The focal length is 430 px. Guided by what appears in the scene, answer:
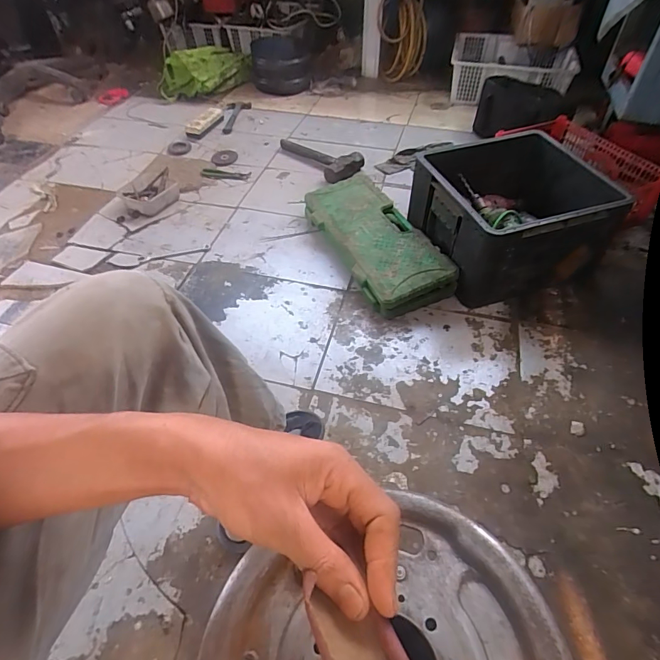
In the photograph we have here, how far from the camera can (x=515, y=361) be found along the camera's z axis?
89.5cm

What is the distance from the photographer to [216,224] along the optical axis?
49.20 inches

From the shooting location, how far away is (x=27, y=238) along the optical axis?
1.213m

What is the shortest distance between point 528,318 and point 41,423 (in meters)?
0.953

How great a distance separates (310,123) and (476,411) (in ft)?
4.467

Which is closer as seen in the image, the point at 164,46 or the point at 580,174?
the point at 580,174

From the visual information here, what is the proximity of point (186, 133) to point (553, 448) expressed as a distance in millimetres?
1587

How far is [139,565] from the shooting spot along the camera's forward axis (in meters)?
0.651

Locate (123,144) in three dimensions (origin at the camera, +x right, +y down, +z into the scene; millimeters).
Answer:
(-745, -668, 1539)

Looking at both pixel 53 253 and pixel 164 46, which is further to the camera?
pixel 164 46

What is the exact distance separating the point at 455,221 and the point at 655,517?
65.1cm

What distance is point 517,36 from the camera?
167.7cm

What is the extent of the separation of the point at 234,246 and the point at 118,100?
1.203 metres

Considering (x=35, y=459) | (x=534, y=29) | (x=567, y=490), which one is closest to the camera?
(x=35, y=459)

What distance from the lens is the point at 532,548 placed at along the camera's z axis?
656 mm

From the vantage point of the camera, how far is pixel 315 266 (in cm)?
111.4

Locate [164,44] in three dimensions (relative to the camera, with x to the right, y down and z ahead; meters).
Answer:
(-0.825, -1.417, 2.124)

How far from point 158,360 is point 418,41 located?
191.6cm

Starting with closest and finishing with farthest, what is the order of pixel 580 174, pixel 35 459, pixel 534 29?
1. pixel 35 459
2. pixel 580 174
3. pixel 534 29

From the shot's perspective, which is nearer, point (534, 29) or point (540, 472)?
point (540, 472)

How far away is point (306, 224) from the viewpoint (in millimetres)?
1218

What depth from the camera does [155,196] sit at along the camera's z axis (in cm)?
129.8

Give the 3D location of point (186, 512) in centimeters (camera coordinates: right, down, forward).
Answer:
(-23.7, 30.1, 70.3)
